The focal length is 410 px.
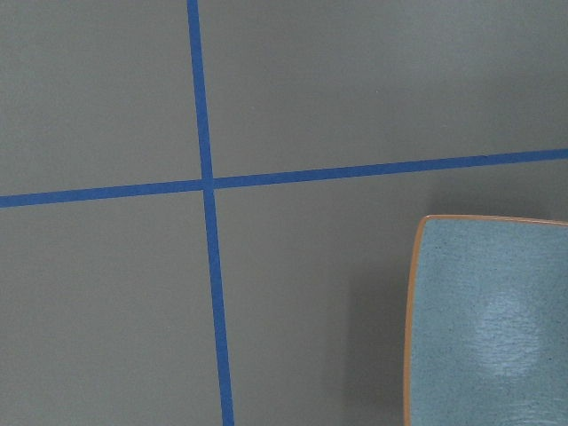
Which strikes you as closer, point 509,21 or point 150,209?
point 150,209

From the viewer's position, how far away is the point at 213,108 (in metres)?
0.39

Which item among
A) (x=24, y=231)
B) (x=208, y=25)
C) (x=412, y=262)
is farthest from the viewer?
(x=208, y=25)

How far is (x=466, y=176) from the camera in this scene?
399 mm

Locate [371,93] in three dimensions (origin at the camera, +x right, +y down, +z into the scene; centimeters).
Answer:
(8.5, -11.7, 39.9)

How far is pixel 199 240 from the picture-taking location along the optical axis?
37.6 cm

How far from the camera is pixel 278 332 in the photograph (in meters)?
0.38

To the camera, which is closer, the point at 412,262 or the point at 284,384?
the point at 412,262

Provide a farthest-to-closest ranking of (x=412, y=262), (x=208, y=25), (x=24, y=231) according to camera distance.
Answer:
(x=208, y=25) > (x=24, y=231) > (x=412, y=262)

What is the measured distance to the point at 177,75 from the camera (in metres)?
0.39

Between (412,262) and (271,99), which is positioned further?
(271,99)

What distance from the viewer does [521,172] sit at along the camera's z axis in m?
0.40

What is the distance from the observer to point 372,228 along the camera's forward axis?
1.276 feet

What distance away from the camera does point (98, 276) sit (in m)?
0.37

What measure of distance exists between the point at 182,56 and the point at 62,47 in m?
0.11

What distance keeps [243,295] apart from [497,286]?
0.724ft

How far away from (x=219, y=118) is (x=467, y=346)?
29.7cm

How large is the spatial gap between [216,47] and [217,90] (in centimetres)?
4.2

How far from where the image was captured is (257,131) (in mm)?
388

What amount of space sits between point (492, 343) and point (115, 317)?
32.8 cm

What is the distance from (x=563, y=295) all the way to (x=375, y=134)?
0.22 meters

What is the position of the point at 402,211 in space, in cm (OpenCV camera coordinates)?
(11.3, -0.3, 39.2)

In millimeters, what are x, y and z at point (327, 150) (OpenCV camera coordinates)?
(42, -61, 392)
